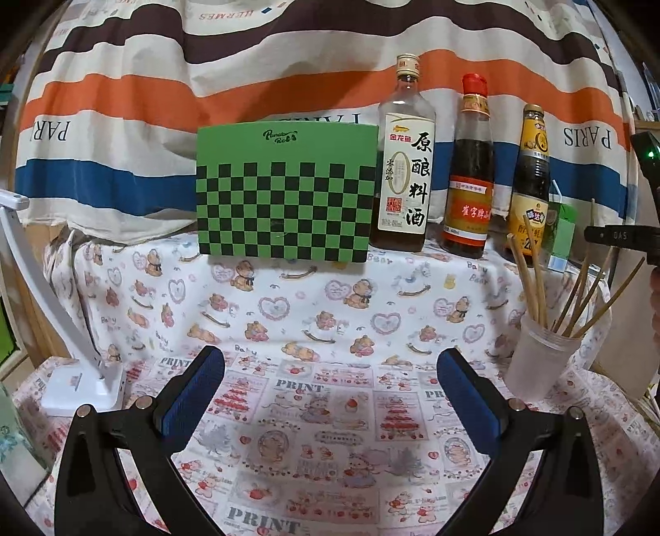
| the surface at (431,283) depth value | 276 mm. |
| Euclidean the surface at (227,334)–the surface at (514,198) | 438 mm. |
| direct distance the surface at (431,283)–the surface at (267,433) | 237 mm. |
